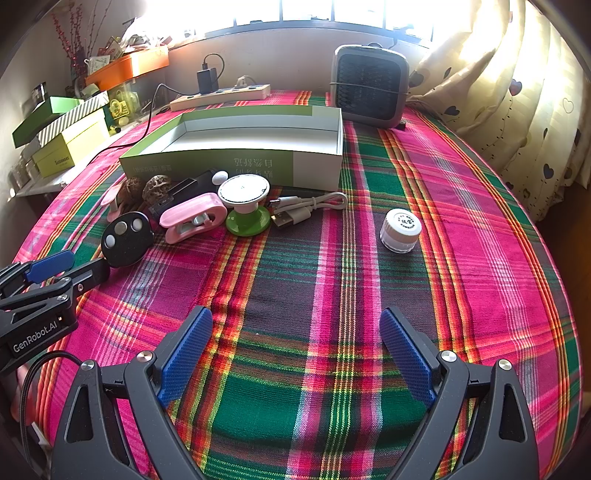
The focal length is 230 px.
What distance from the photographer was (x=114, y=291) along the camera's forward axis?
125 mm

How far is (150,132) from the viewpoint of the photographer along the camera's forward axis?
13.48 inches

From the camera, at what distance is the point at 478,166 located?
0.842ft

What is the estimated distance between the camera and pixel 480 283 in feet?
0.412

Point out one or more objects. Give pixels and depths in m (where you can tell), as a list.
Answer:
- small white jar (401, 230): 0.135 m
- grey heater (369, 87): 0.253 m
- round black remote (127, 240): 0.132 m
- curtain (517, 92)
- power strip (222, 96): 0.425 m
- white USB cable (307, 207)

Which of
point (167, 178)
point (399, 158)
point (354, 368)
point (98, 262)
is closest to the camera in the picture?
point (354, 368)

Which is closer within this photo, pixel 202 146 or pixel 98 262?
pixel 98 262

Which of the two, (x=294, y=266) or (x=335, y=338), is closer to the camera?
(x=335, y=338)

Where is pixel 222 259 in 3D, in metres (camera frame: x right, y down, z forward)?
(-0.047, 0.007, 0.143)

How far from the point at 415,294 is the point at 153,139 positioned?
1.089 ft

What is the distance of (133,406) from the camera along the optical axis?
0.133ft

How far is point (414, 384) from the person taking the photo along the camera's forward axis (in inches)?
2.60

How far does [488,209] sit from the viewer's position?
183mm

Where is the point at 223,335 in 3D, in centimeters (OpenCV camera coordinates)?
(-3.7, 4.7, 11.1)

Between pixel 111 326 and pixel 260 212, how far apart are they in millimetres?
134

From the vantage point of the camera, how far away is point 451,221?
168 millimetres

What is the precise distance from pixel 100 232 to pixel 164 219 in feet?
0.356

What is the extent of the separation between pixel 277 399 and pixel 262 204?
5.46 inches
